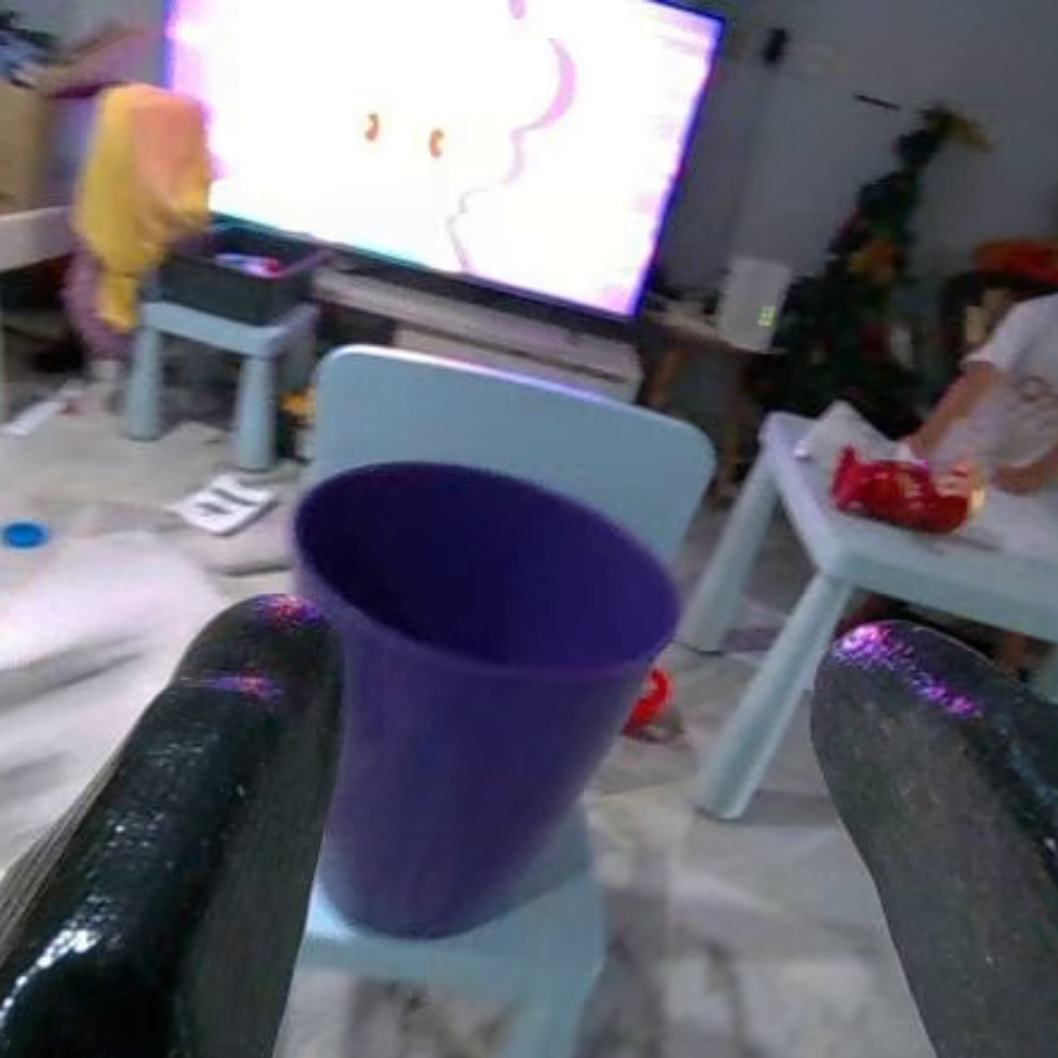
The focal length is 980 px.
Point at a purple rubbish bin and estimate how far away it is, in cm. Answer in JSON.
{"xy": [503, 621], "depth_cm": 84.3}
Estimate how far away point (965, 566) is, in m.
1.218
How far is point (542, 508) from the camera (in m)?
0.810
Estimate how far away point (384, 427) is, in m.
0.873
